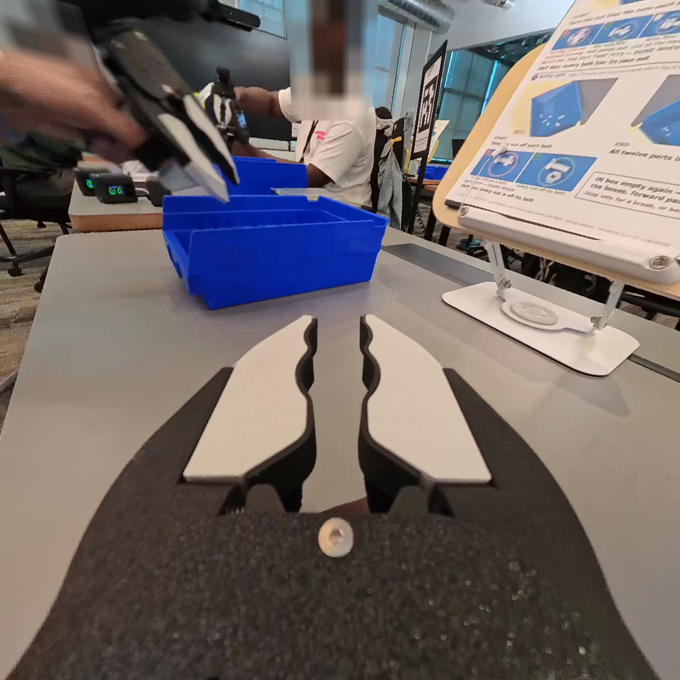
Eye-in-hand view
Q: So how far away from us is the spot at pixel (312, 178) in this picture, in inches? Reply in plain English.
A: From the lens, the spot at pixel (312, 178) is about 46.1 inches away.
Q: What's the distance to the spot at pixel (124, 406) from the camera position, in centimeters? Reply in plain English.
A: Looking through the camera, the spot at pixel (124, 406) is about 23.0 centimeters away.
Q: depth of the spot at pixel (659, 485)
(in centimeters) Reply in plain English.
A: From the viewpoint of this photo, the spot at pixel (659, 485) is 21.2 centimeters away.
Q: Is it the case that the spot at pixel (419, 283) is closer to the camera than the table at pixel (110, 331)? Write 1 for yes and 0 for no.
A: 0
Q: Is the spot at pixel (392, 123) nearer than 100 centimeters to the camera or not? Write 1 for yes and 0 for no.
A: 0
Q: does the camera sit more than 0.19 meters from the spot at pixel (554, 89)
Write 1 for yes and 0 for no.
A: 1
